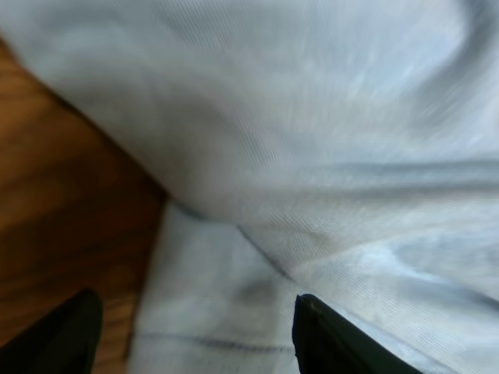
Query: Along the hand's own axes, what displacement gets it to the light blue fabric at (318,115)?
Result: 4.0 cm to the right / 4.4 cm up / 4.1 cm forward
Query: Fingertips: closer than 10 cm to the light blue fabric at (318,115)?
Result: Yep
